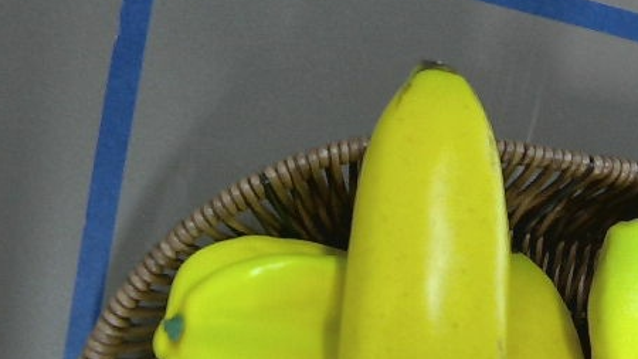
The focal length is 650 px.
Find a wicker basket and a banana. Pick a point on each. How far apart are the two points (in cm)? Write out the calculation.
Wicker basket: pixel (564, 196), depth ≈ 22.1 cm
Banana: pixel (423, 331), depth ≈ 13.2 cm
Offset across the image ≈ 6.3 cm
Depth offset = 22.1 − 13.2 = 8.9 cm
Total distance = √(offset across the image² + depth offset²) = √(6.3² + 8.9²) = 10.9 cm
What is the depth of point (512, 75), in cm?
24.2
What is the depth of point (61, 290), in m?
0.23
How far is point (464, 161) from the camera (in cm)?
14.3
